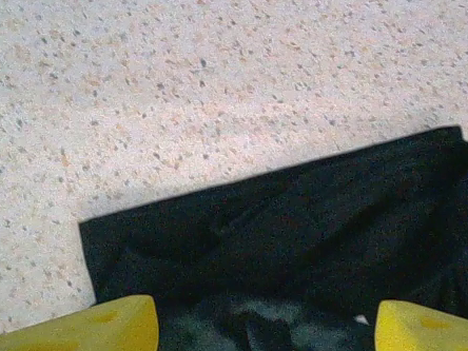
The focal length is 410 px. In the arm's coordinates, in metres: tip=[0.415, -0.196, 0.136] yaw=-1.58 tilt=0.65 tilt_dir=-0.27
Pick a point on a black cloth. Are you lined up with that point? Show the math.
Black cloth: at (258, 268)
Where the gripper would land if lowered straight down: (225, 276)
Gap right in the picture ~ 0.015 m
Gap up in the picture ~ 0.004 m
Picture right, in the arm's axes = (cos(yaw), sin(yaw)) = (cos(-1.58), sin(-1.58)) = (-0.009, -1.000)
Picture up, in the arm's axes = (-sin(yaw), cos(yaw)) = (1.000, -0.009)
Move = gap right * picture right + gap up * picture up = 0.015 * (-0.009, -1.000) + 0.004 * (1.000, -0.009) = (0.004, -0.015) m
New position = tip + move = (0.415, -0.196) + (0.004, -0.015) = (0.419, -0.211) m
Distance to move = sqrt(0.004**2 + (-0.015)**2) = 0.016 m
Lined up (within 0.02 m)? 0.016 < 0.02, so yes
